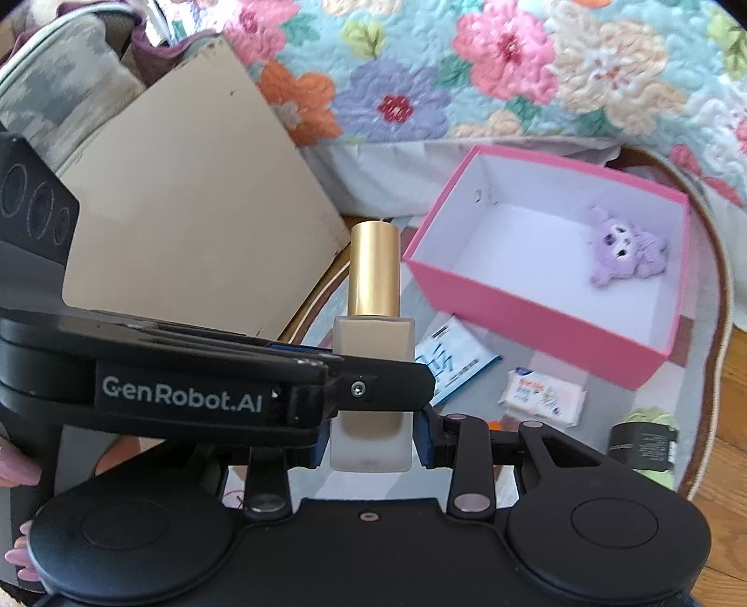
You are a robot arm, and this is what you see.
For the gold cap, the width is 0.021 m.
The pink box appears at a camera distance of 0.434 m.
